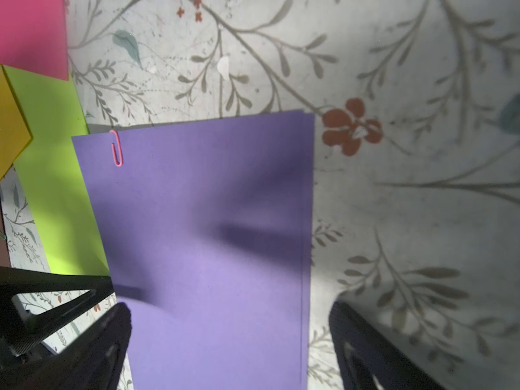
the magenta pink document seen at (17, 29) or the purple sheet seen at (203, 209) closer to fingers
the purple sheet

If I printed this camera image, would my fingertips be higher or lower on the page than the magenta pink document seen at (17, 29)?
lower

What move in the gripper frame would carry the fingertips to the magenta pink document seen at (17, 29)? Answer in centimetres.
left 16.9 cm, up 11.8 cm and forward 13.9 cm

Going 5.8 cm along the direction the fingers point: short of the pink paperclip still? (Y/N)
Y

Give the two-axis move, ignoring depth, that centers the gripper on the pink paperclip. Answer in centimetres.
left 7.7 cm and up 5.7 cm

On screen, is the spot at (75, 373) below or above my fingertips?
below

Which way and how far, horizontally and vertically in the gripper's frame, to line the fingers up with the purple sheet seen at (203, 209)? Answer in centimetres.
left 1.8 cm and up 2.7 cm

